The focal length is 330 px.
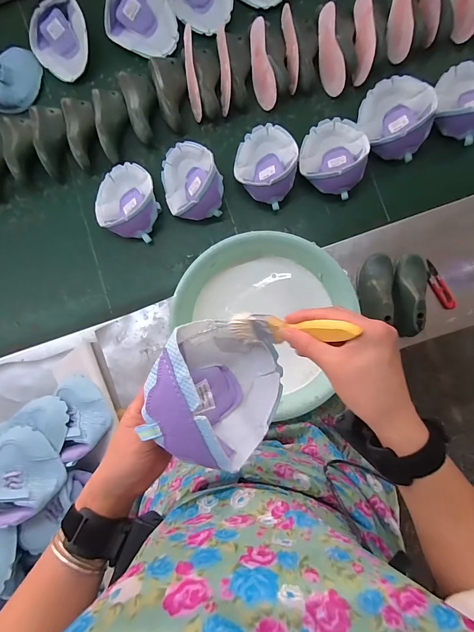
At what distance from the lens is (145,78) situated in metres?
0.71

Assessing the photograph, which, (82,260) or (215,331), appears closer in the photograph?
(215,331)

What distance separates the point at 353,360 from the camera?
284 millimetres

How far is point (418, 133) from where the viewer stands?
0.63m

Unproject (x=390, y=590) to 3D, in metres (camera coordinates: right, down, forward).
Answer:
(0.090, 0.162, 0.195)

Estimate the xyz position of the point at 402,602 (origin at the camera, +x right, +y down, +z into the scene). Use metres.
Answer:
(0.094, 0.163, 0.188)

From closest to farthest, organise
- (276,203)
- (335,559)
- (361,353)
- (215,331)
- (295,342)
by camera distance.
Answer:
(335,559)
(361,353)
(295,342)
(215,331)
(276,203)

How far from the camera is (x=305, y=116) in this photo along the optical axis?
0.70m

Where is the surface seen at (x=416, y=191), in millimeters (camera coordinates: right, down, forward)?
(370, -258, 685)

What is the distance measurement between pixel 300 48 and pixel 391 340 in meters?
0.67

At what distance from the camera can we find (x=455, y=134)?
657mm

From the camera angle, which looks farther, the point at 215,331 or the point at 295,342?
the point at 215,331

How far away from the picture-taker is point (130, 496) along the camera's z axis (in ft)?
1.13

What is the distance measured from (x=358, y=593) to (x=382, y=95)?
81.4 centimetres

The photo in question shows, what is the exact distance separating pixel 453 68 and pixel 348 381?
76.0 cm

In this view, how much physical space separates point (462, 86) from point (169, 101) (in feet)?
1.93

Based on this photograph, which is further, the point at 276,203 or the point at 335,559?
the point at 276,203

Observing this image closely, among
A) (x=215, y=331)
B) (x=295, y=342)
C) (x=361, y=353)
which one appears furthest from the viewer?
(x=215, y=331)

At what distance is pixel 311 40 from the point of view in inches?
26.60

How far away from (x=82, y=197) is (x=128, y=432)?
23.20 inches

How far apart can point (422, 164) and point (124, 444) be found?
743 millimetres

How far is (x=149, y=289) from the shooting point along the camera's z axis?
712 millimetres

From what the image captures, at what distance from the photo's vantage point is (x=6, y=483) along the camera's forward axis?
0.56 meters
